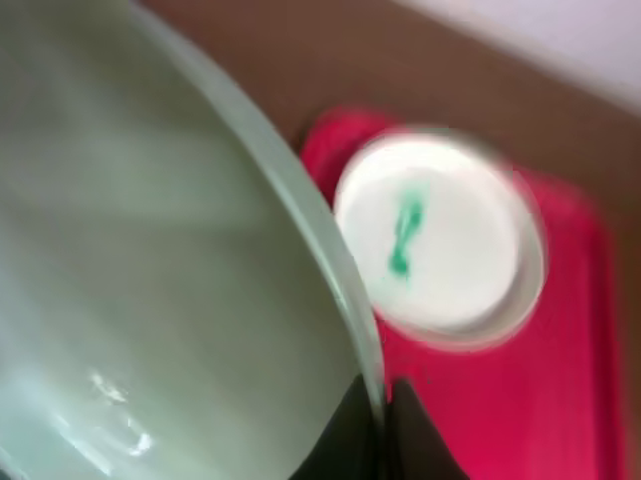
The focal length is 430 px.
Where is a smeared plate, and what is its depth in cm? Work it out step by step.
Position in the image: (441, 240)
Edge pixels: (399, 131), (490, 345)
Apparent span = √((490 − 399)² + (345 − 131)²) = 233 px
Actual span ≈ 20.2 cm
Distance from the camera = focal length × actual span / apparent span = 430 × 20.2 / 233 = 37.3 cm
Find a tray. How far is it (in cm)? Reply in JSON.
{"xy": [545, 402], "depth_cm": 34.1}
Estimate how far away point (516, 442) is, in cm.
31.9
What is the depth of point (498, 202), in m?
0.40
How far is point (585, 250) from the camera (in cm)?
42.7
